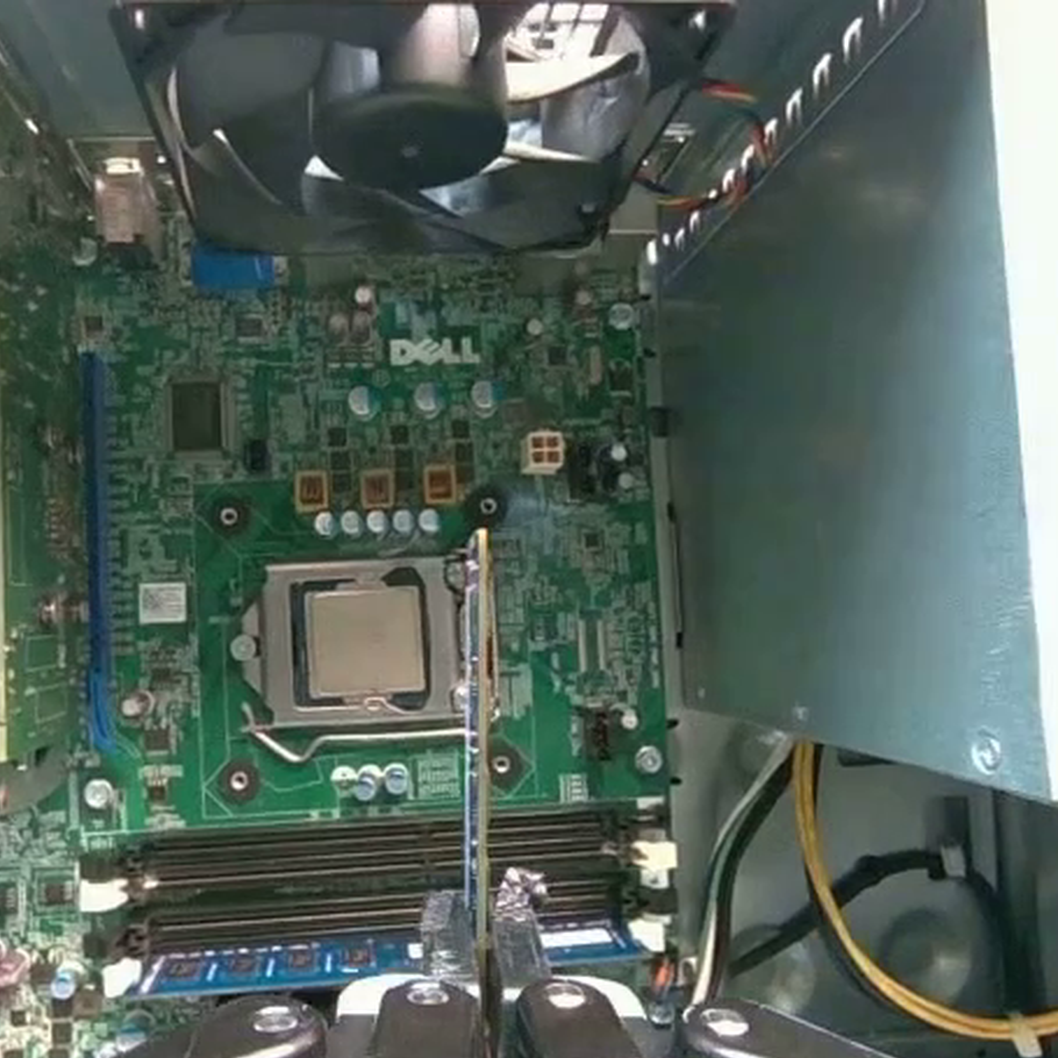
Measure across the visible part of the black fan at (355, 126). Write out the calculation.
Physical span ≈ 9.4 cm
Edge pixels: (156, 126), (663, 126)
Span in pixels = 663 − 156 = 507 px
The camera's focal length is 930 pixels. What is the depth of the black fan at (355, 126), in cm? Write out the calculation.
Distance = focal length × physical span ÷ span in pixels = 930 × 9.4 ÷ 507 = 17.2 cm
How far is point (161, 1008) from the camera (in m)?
0.255
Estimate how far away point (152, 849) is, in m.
0.251
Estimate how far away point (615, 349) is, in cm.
27.6
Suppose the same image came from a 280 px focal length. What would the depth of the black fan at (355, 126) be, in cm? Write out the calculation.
Distance = focal length × physical span ÷ span in pixels = 280 × 9.4 ÷ 507 = 5.2 cm
